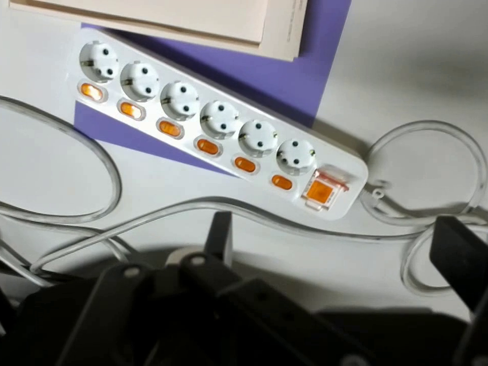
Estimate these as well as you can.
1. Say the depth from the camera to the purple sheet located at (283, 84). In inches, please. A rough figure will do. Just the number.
15
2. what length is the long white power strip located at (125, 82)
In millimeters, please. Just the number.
312
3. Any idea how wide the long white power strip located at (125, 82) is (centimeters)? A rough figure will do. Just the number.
8
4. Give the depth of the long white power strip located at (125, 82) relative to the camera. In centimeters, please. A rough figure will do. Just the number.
38
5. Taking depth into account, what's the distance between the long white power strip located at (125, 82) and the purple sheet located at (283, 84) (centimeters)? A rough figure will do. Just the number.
16
